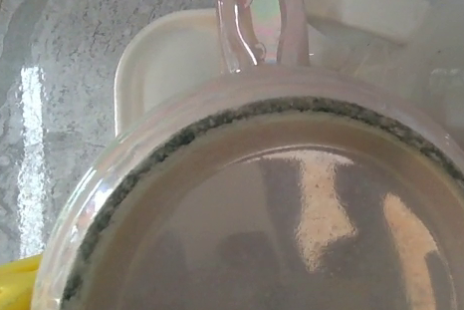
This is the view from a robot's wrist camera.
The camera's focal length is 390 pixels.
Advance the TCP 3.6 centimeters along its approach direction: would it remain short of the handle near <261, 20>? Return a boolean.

False

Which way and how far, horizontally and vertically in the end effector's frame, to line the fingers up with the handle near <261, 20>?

Left 0.4 centimeters, then up 5.4 centimeters

